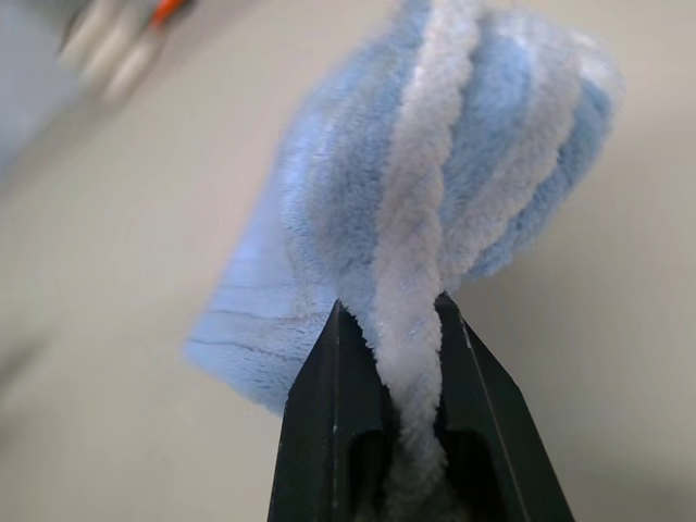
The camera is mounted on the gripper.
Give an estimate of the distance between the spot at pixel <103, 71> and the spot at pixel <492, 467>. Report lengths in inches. Looks like 24in.
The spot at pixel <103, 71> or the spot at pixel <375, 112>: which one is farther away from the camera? It's the spot at pixel <103, 71>.
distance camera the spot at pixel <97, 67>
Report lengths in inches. The spot at pixel <97, 67> sits about 20in away.
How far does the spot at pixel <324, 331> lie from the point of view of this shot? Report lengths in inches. Close to 3in.
